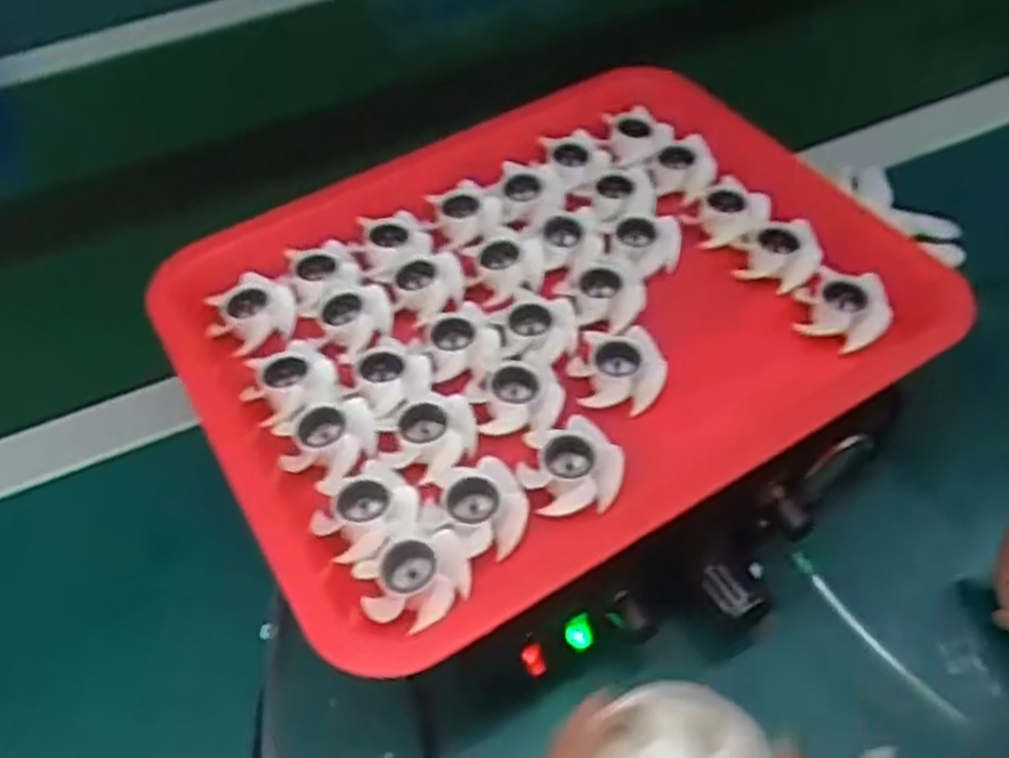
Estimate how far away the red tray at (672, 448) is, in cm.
43.1
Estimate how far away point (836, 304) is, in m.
0.413
